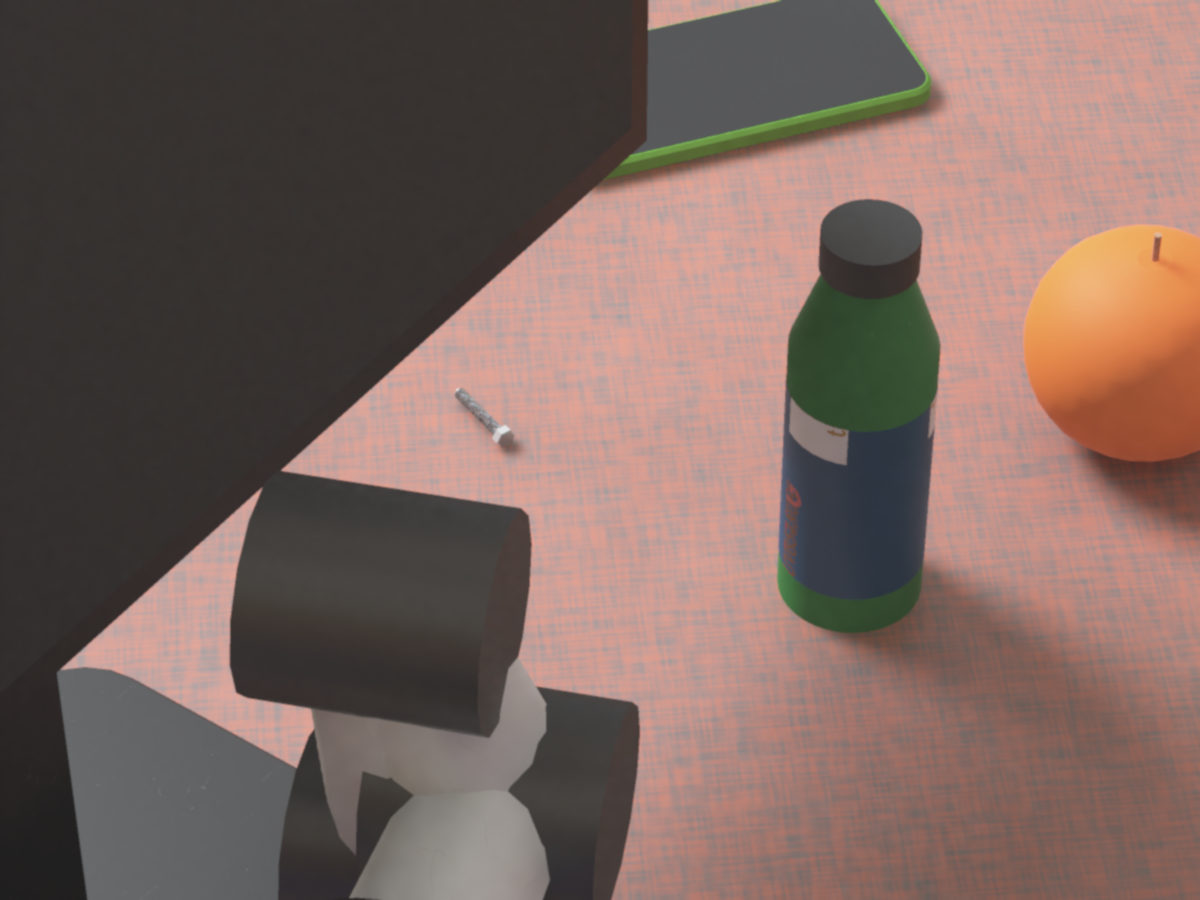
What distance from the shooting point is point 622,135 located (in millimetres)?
1197

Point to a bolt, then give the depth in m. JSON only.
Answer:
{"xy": [485, 418], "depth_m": 1.304}

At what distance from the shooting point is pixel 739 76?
1431mm

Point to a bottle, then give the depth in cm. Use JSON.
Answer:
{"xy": [859, 426], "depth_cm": 117.9}

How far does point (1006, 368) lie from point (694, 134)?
0.154 m

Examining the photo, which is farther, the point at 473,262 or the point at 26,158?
the point at 473,262

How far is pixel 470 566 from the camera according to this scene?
86.8 cm

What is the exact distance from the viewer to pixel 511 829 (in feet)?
2.967

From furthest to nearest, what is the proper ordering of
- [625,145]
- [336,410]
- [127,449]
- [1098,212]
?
[1098,212] > [625,145] > [336,410] > [127,449]

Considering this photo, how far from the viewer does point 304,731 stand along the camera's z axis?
1.209 meters

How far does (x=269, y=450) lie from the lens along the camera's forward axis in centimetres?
109.6

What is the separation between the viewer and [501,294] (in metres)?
1.356

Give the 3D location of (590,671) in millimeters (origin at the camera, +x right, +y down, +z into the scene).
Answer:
(-3, 69, 1227)

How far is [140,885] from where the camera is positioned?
1151mm

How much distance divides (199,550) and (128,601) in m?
0.199

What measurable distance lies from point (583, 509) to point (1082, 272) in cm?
17.7

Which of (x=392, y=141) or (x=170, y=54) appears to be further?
(x=392, y=141)

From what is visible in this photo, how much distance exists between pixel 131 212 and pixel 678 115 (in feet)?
1.486

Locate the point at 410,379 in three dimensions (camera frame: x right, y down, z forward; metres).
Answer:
(-0.063, -0.024, 1.325)
